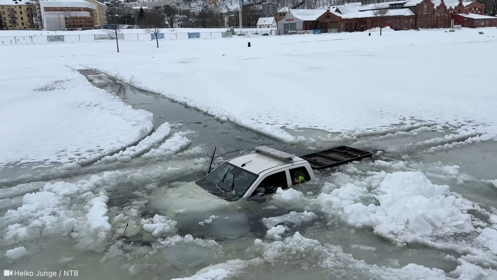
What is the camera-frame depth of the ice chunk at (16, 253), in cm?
674.6
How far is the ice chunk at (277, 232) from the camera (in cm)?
727.7
